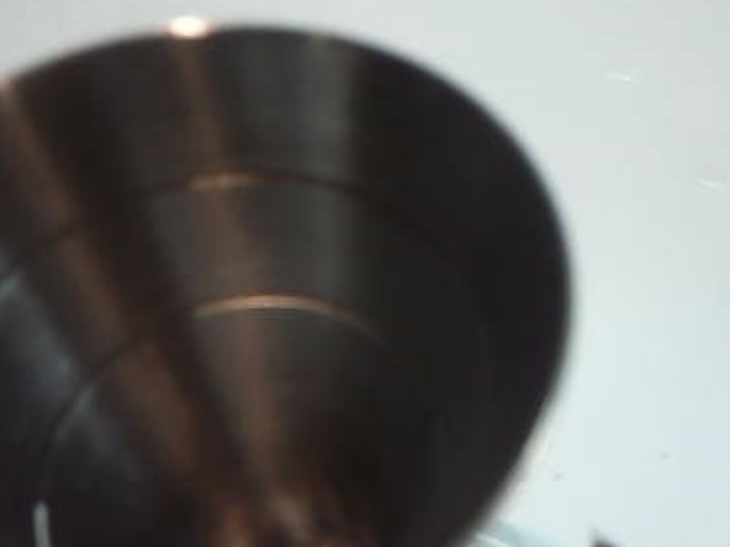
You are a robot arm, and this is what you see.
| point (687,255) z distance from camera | 8.0 inches. |
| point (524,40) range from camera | 10.1 inches. |
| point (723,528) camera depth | 6.5 inches. |
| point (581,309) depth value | 7.7 inches. |
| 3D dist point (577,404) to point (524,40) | 4.7 inches. |
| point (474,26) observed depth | 10.4 inches. |
